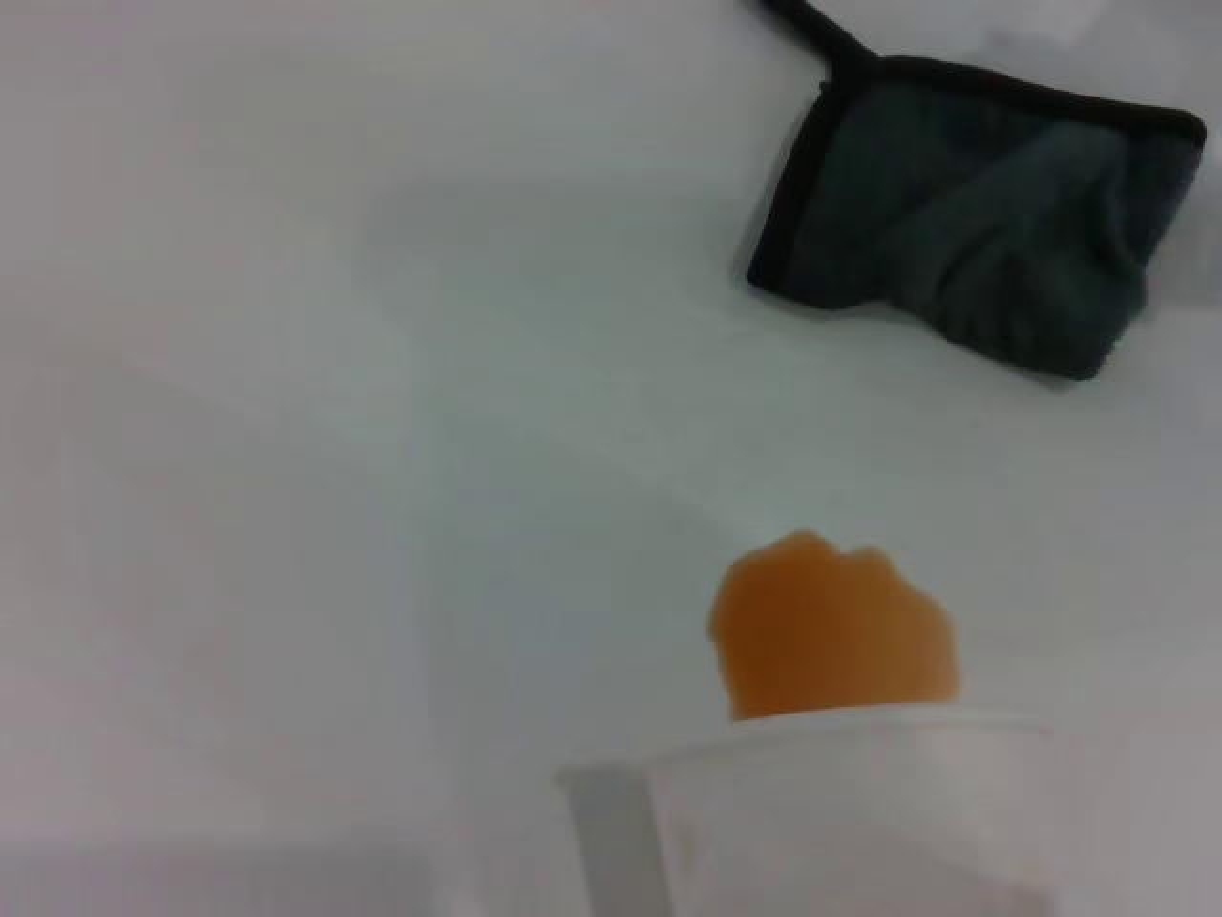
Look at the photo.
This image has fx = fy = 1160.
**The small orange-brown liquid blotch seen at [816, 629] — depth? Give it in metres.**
0.265

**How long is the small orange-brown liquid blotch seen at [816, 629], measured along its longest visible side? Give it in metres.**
0.056

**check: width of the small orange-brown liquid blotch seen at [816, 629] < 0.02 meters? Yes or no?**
no

